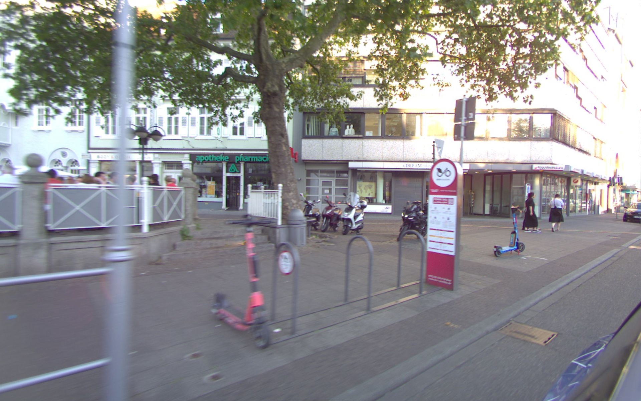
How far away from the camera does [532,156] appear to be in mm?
20925

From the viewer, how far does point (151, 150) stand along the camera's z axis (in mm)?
23355

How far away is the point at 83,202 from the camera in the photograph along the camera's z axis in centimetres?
556

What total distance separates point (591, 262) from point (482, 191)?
18.1m

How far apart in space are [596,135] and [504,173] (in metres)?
9.37

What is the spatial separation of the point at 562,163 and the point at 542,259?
51.6ft

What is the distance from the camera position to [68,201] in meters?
5.43

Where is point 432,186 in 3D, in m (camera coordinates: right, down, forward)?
(1.97, -0.17, 5.62)

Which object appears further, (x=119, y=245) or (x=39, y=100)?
(x=39, y=100)

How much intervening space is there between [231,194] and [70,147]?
38.6 ft

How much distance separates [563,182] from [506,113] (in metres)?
8.41

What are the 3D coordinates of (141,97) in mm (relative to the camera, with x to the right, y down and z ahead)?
(-1103, -600, 2087)

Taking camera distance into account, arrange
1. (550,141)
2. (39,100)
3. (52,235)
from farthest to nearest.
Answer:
(550,141), (39,100), (52,235)

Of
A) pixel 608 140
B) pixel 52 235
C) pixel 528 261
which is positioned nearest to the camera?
pixel 52 235

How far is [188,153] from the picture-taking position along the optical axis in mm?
23267

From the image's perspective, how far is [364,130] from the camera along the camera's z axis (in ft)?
88.4

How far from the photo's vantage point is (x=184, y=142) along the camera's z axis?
23341mm

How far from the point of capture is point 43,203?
513cm

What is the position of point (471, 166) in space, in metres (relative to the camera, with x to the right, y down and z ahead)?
(9.69, -1.78, 20.70)

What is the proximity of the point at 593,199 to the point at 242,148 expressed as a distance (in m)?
31.6

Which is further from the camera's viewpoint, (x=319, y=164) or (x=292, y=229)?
(x=319, y=164)

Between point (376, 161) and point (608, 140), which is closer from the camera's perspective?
point (376, 161)

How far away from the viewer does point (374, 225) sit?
49.8 ft
